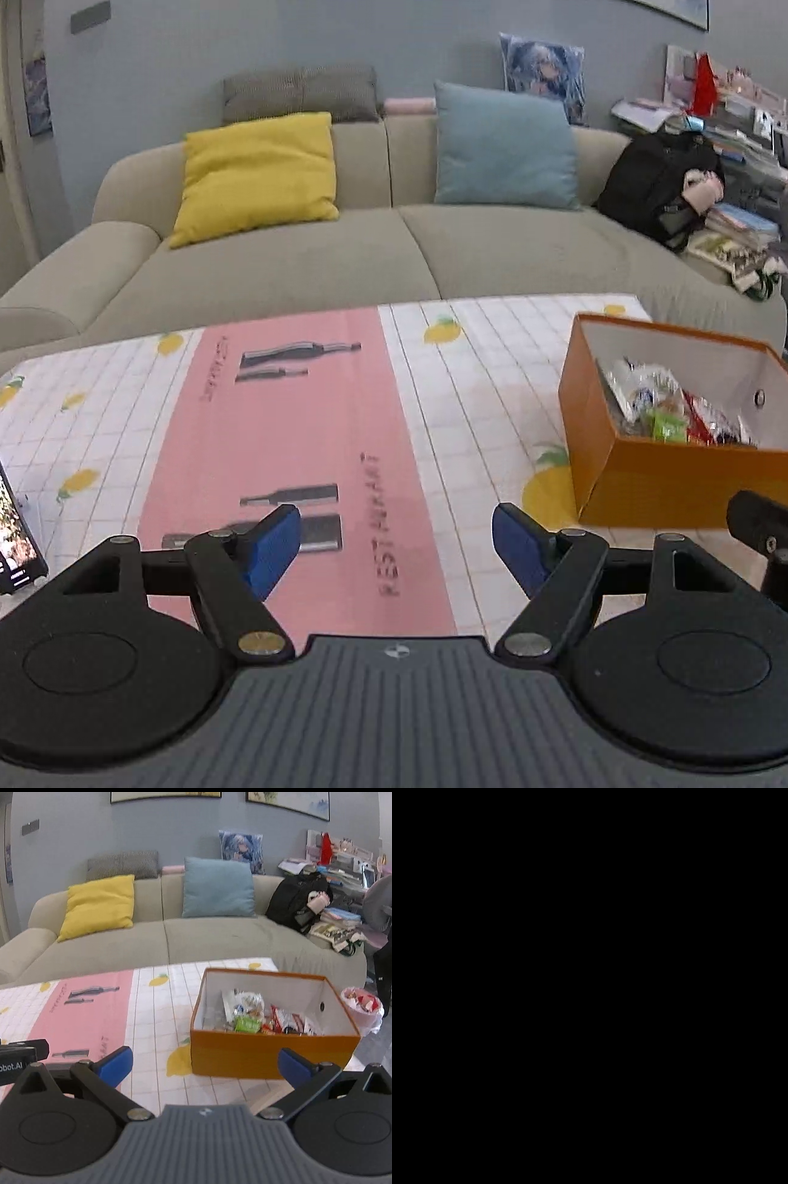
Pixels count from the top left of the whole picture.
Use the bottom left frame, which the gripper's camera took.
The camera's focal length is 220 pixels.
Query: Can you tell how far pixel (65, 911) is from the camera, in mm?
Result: I'd say 1260 millimeters.
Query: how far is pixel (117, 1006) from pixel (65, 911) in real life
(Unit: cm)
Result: Roughly 109.3 centimeters.
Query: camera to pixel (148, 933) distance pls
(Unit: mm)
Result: I'd estimate 1082 millimeters.
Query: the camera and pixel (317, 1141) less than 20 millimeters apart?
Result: No
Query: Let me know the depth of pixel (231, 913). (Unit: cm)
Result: 128.0 centimeters from the camera.
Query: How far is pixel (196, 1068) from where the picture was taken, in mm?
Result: Depth: 387 millimeters.
